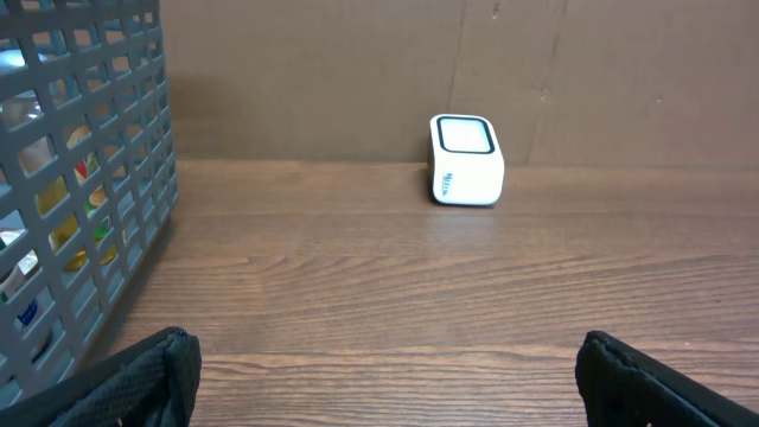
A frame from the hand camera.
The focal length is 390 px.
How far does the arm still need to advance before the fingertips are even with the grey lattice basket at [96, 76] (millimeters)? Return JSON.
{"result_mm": 187}
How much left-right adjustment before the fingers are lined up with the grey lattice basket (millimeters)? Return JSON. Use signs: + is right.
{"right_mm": -182}
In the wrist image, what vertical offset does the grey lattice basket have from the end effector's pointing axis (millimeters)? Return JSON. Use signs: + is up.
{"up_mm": 44}
